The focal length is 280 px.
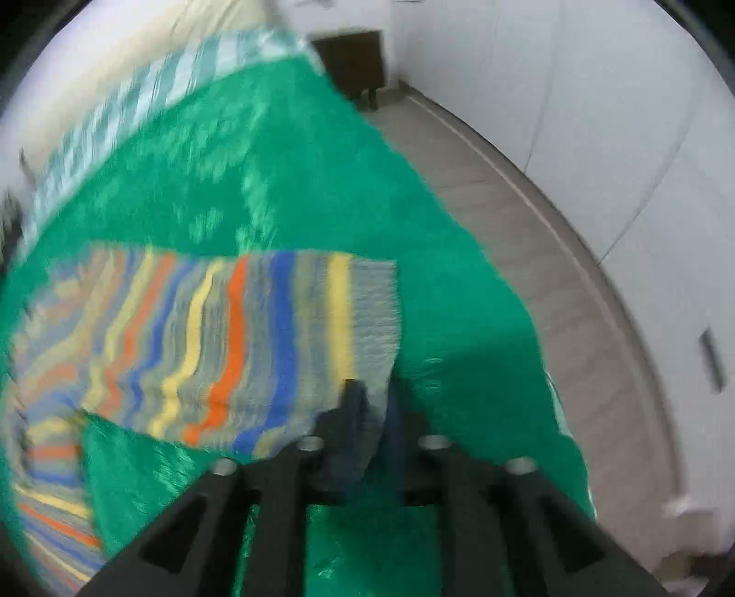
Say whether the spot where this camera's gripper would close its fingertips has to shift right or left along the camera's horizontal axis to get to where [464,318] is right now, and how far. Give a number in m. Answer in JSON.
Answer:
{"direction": "right", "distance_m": 0.042}

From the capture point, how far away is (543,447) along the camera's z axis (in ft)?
0.317

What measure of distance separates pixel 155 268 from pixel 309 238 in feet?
0.392

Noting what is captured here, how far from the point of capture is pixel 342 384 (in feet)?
0.378

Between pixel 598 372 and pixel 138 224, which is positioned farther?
pixel 598 372

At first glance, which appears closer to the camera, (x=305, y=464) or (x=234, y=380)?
(x=305, y=464)

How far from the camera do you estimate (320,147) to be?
0.199m

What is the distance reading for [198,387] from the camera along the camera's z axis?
0.118 meters

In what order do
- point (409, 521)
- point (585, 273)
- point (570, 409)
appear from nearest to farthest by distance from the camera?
point (409, 521)
point (570, 409)
point (585, 273)

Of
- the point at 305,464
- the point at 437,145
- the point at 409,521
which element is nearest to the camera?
the point at 305,464

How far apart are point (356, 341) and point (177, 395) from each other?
0.097m

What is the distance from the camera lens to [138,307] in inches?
5.62

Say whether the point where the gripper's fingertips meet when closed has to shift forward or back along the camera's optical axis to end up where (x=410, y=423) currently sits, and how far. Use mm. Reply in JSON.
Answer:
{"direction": "back", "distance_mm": 41}

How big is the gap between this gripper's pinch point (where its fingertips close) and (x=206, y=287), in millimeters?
108

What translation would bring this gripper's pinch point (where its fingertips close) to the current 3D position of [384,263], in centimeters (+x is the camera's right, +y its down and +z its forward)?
(0.6, -6.1, 0.8)

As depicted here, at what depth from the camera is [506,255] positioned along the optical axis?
710mm

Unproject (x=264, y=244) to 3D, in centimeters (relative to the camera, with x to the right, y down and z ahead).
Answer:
(-6.2, -4.2, 15.5)

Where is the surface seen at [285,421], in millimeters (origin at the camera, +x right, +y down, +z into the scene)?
(-36, 45, 111)

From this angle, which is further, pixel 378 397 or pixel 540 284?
pixel 540 284

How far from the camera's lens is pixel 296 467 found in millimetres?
66

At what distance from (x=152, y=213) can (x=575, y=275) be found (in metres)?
0.932

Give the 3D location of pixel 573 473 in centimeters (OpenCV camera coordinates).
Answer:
(9.4, 7.3, 9.1)

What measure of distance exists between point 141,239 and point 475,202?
2.853ft

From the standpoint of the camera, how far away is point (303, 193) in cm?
17.2

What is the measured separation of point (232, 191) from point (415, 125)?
1195 mm

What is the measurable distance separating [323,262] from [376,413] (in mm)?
73

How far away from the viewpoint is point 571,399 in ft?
1.729
